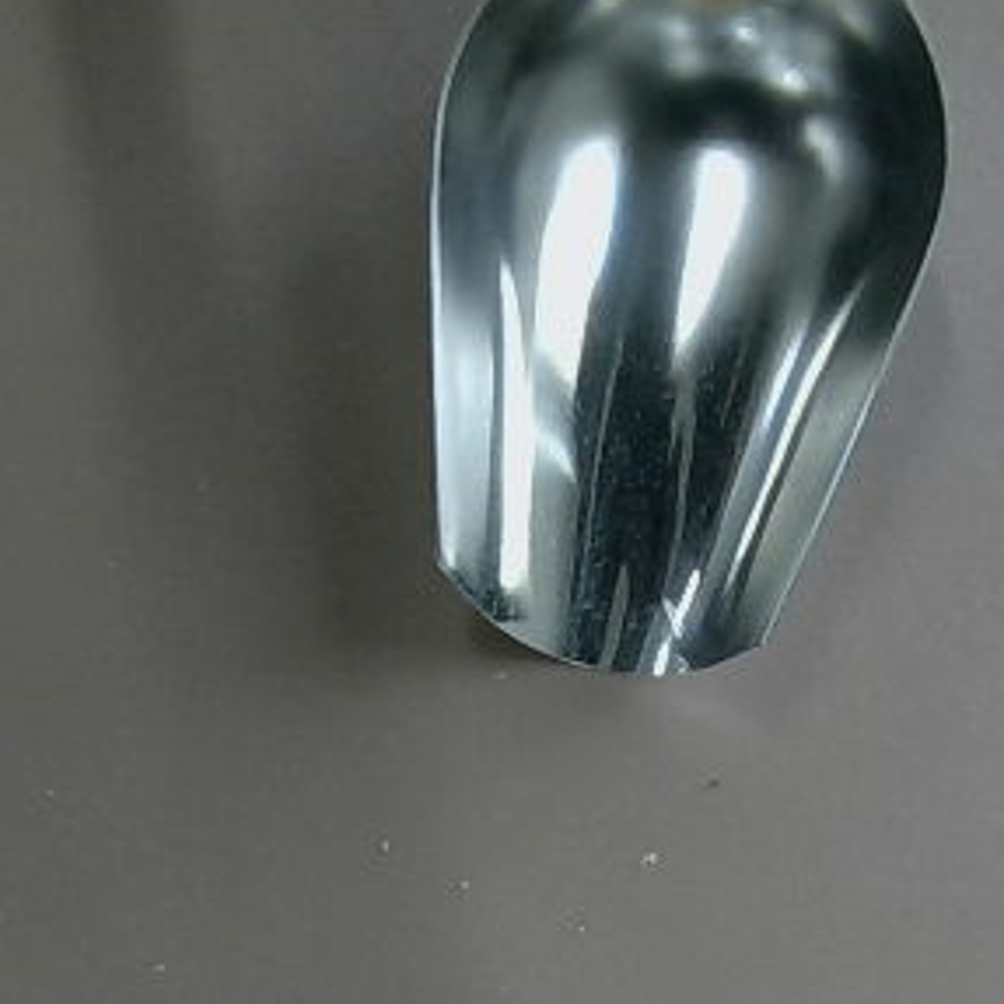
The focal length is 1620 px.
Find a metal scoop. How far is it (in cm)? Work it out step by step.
Pixel: (694, 131)
Opposite edges: (435, 285), (914, 285)
Span in pixels = 914 - 435 = 479 px
True span ≈ 9.3 cm
Distance = focal length * true span / span in pixels = 1620 * 9.3 / 479 = 31.5 cm
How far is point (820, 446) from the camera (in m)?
0.32
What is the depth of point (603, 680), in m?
0.34
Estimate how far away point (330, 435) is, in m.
0.35
